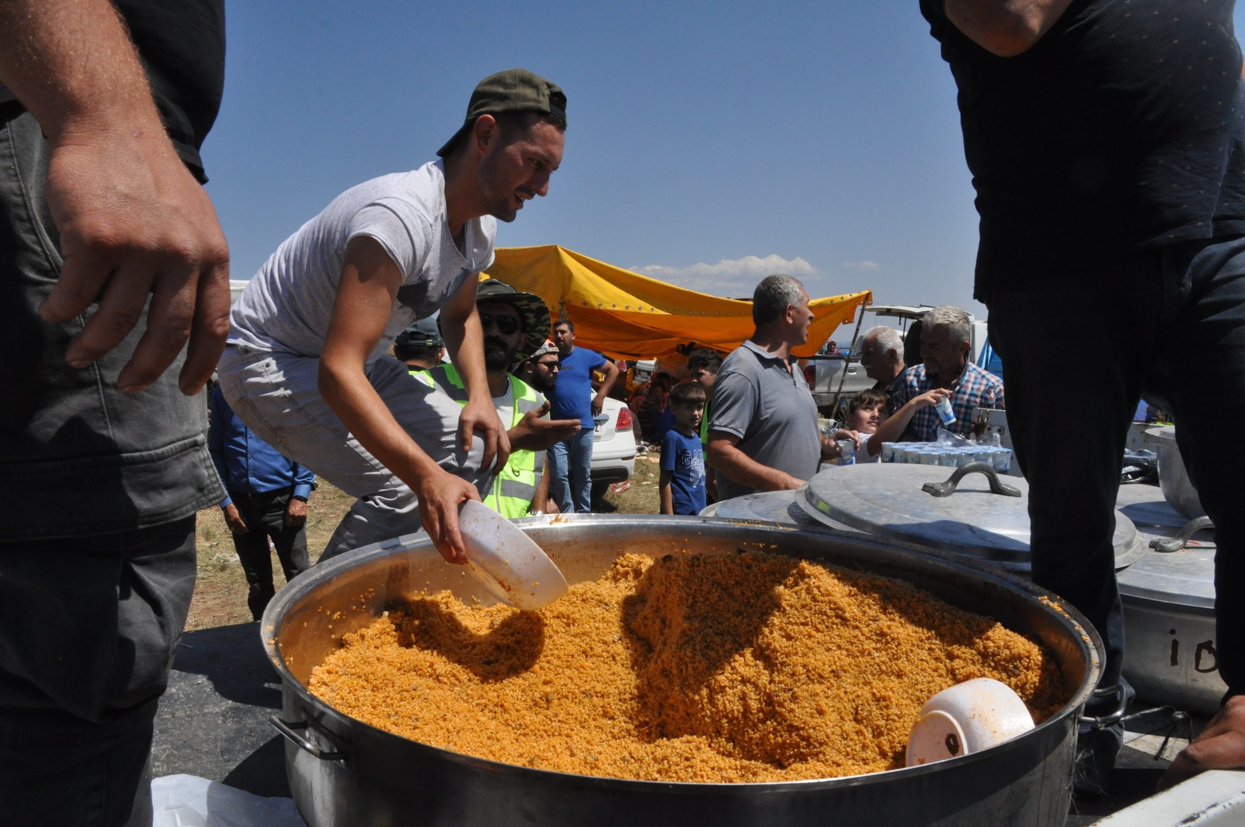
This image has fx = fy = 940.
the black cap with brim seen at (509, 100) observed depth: 1.86 m.
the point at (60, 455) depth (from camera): 1.02 m.
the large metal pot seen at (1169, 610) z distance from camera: 1.70 m.
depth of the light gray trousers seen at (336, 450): 1.87 m.
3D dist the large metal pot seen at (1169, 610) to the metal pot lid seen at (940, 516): 0.42 m.
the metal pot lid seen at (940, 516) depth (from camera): 1.81 m.
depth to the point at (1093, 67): 1.42 m.
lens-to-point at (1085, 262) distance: 1.45 m.
